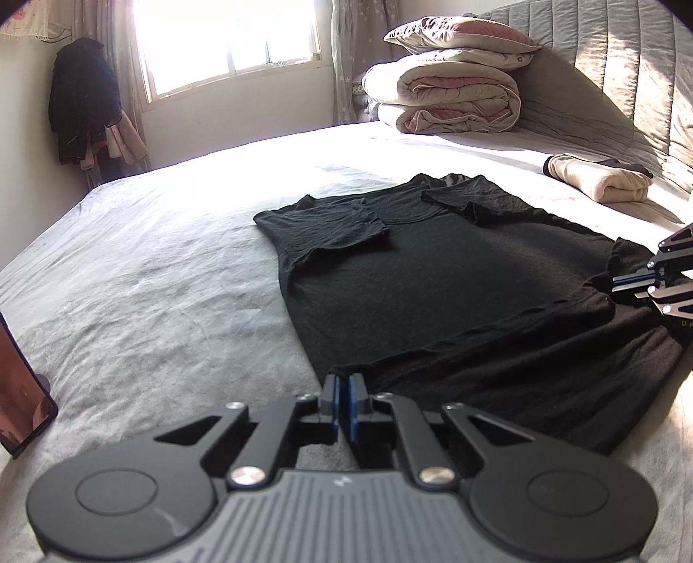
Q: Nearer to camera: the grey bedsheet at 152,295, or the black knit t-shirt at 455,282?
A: the black knit t-shirt
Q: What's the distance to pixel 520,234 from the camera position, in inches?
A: 12.7 inches
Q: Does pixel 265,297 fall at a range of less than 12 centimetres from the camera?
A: no
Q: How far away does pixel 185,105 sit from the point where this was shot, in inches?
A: 76.5 inches
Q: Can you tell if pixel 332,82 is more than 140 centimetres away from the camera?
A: yes
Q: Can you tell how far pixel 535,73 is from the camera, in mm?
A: 852 millimetres
